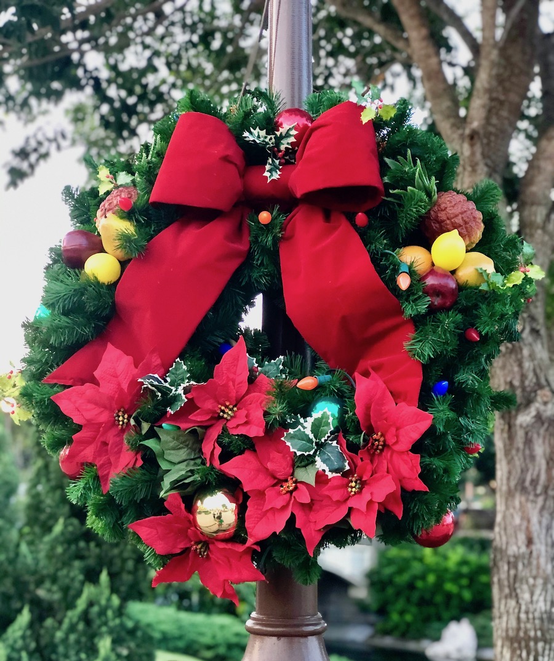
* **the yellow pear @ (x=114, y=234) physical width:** 0.06 m
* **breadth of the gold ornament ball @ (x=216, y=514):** 0.08 m
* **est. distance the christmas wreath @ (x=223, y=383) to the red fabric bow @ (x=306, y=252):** 0.26 m
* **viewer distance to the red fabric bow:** 1.74 m
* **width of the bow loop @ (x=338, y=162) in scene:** 0.14 m
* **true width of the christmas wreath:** 0.83 m
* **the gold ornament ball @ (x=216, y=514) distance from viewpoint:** 1.62 m
